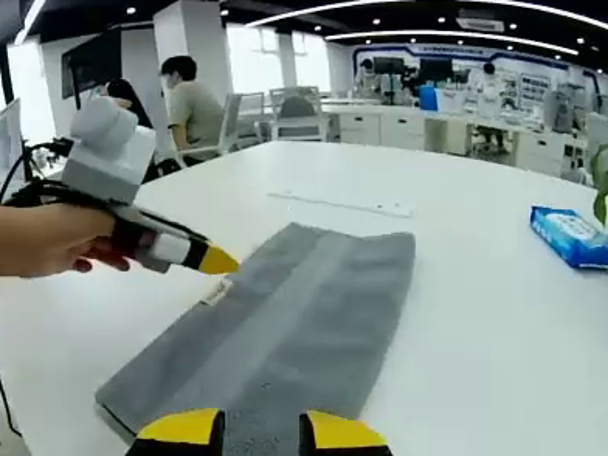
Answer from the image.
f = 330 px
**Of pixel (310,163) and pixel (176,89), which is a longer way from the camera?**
pixel (176,89)

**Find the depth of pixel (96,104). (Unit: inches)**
8

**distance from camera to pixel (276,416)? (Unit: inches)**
8

